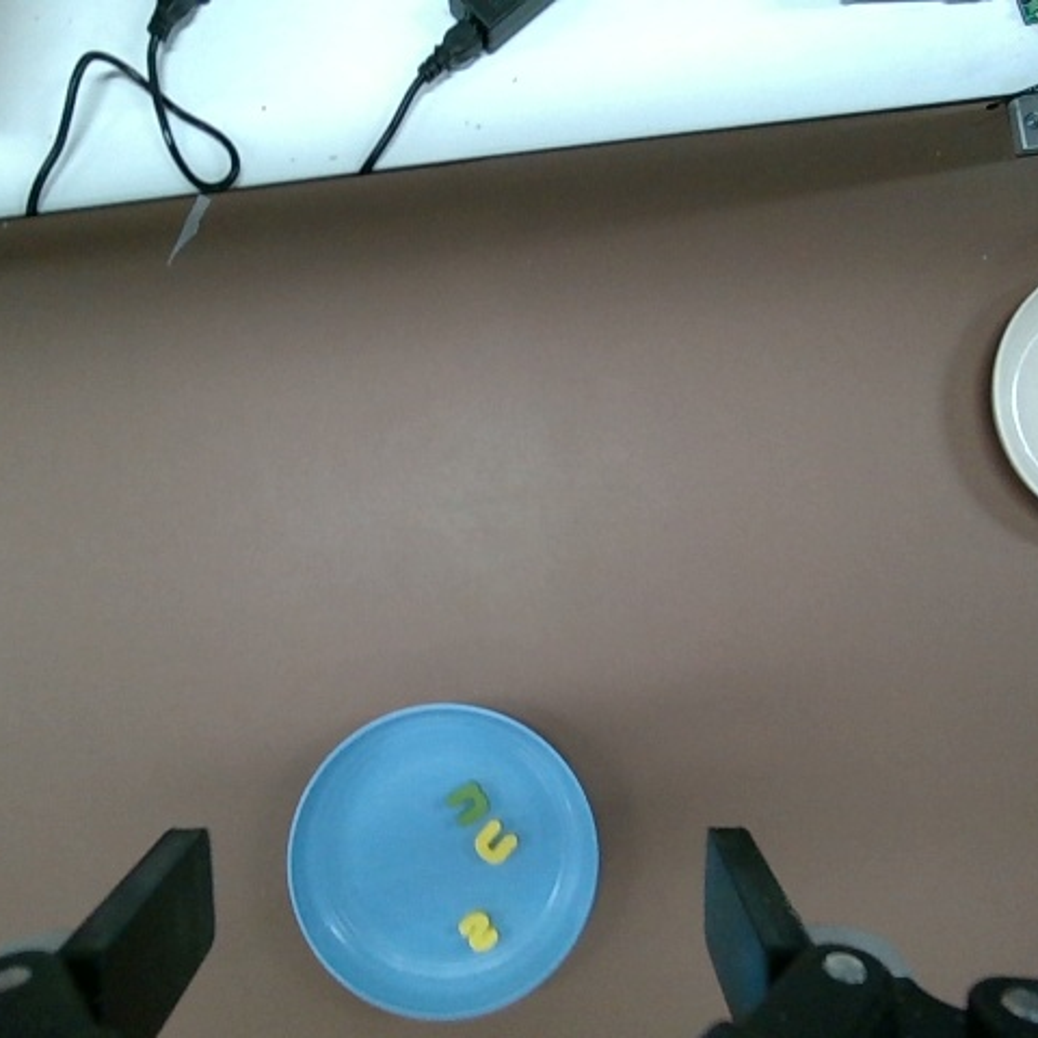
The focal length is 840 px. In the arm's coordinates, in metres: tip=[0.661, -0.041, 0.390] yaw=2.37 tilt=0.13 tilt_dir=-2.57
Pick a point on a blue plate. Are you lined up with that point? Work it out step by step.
Blue plate: at (386, 866)
Spot straight below the gripper: (484, 647)
Offset right in the image ≈ -0.067 m
Offset up in the image ≈ -0.141 m
Image right, in the arm's axes = (cos(yaw), sin(yaw)) = (cos(2.37), sin(2.37)) = (-0.717, 0.697)
Image up, in the arm's axes = (-sin(yaw), cos(yaw)) = (-0.697, -0.717)
Move = offset right × image right + offset up × image up = -0.067 × (-0.717, 0.697) + (-0.141) × (-0.697, -0.717) = (0.146, 0.054) m
New position = tip + move = (0.661, -0.041) + (0.146, 0.054) = (0.807, 0.013) m
Distance to move = √(0.146² + 0.054²) = 0.156 m
Lined up (within 0.02 m)? 0.156 ≥ 0.02, so no
